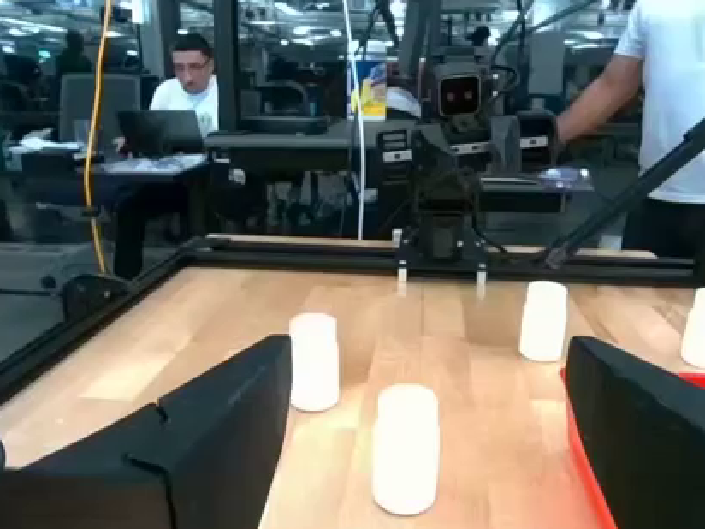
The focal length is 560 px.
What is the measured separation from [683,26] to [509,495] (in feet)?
3.100

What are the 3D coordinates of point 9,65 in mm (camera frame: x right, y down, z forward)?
(-2270, -1316, 3779)

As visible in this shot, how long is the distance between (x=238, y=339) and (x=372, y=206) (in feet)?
2.188

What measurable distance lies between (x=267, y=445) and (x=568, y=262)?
78.6cm

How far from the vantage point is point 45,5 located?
12.144 feet

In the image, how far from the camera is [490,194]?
1177mm

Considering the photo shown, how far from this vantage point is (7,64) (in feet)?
12.399

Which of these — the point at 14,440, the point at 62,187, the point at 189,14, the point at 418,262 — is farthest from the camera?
the point at 189,14

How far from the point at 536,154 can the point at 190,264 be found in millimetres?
517

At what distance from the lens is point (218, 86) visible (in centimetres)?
121.5

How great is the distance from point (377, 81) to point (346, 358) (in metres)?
1.246

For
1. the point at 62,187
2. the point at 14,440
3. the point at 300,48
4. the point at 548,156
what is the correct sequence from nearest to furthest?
the point at 14,440
the point at 548,156
the point at 62,187
the point at 300,48

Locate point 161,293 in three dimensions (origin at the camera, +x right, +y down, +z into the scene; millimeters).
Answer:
(-246, 38, 732)

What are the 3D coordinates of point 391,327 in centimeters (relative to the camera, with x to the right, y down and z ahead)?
(4.5, 7.2, 63.0)

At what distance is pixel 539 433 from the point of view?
0.430 meters

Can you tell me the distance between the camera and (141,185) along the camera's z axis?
2.488 metres

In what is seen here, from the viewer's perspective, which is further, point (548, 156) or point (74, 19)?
point (74, 19)

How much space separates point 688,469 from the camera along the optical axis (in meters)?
0.067

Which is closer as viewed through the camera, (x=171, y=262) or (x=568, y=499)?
(x=568, y=499)

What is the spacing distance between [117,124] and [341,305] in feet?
7.779

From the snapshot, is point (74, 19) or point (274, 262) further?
point (74, 19)

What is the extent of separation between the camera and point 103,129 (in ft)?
8.868

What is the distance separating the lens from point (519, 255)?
2.665ft
